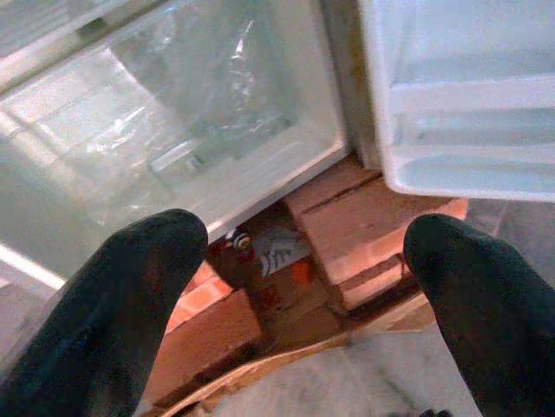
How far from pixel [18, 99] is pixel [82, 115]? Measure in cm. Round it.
About 7 centimetres.
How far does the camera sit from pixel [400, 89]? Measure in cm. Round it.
About 30 centimetres.
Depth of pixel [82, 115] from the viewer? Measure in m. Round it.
About 0.43 metres.
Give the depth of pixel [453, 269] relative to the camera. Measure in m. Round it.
About 0.08 metres.
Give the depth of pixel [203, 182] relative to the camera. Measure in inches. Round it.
About 22 inches.
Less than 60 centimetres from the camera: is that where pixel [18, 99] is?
Yes.
